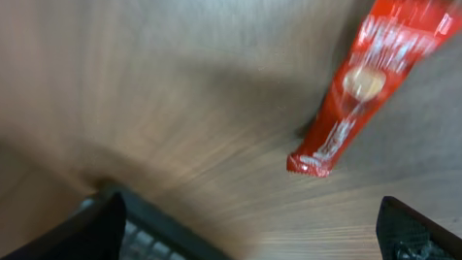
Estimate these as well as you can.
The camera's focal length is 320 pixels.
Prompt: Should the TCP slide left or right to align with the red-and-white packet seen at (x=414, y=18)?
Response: right

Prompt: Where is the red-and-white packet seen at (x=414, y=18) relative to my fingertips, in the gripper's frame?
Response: right by 0.062 m, up by 0.048 m, forward by 0.049 m

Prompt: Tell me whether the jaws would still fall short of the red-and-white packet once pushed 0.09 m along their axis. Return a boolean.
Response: false

